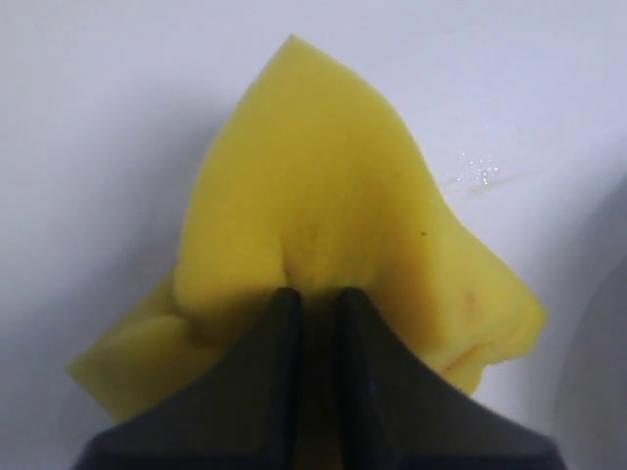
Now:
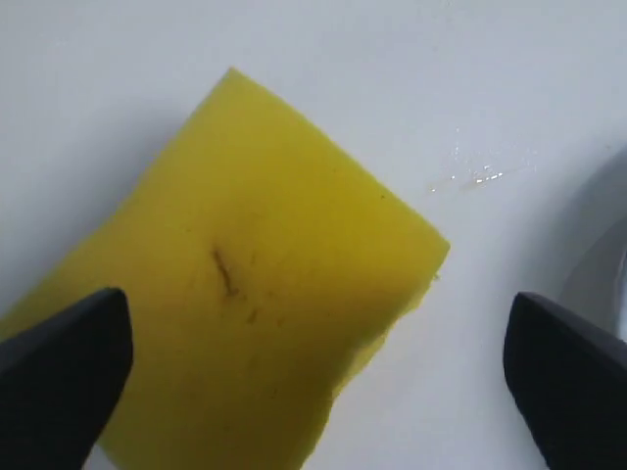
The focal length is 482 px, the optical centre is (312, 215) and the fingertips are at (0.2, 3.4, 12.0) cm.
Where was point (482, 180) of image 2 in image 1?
[492, 183]
